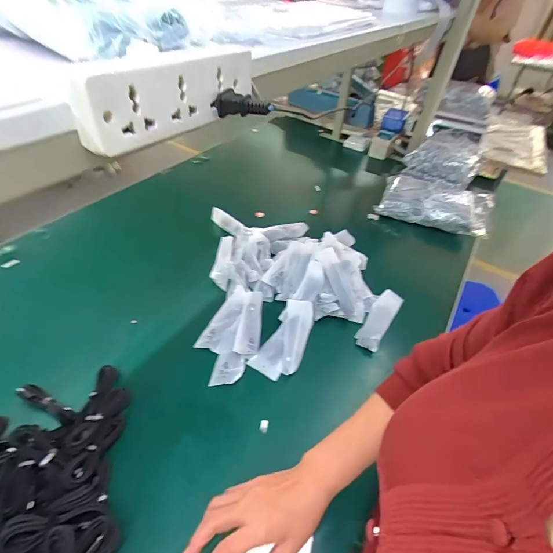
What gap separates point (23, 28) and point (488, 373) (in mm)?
456

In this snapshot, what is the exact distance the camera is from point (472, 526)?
17.8cm

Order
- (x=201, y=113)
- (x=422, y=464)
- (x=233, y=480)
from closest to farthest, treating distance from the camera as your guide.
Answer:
(x=422, y=464), (x=201, y=113), (x=233, y=480)

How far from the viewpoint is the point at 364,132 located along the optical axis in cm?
156.9

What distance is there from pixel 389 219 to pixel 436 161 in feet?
1.099

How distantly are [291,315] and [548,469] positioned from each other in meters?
0.531

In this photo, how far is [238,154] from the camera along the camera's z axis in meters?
1.285

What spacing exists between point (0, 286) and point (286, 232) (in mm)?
693

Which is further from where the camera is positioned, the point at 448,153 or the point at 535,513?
the point at 448,153

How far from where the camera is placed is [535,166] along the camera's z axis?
4.584 ft

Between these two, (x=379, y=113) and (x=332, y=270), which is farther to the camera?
(x=379, y=113)

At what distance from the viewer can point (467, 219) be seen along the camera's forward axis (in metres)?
0.991

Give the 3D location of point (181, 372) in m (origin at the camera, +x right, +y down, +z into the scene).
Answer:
(-0.175, 0.177, 0.600)

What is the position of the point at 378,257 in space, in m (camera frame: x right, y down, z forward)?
(0.367, -0.070, 1.173)

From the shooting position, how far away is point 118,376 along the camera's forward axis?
574mm

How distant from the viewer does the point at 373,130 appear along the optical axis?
5.027ft

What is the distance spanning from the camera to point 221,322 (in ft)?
2.187

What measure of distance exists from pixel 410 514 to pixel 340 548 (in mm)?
296

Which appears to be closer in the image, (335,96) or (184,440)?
(184,440)

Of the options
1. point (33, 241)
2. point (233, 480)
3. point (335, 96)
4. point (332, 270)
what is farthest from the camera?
point (335, 96)

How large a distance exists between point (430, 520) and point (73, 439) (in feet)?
1.608

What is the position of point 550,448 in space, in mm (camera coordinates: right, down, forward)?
(140, 88, 166)

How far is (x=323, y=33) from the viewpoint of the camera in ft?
1.569
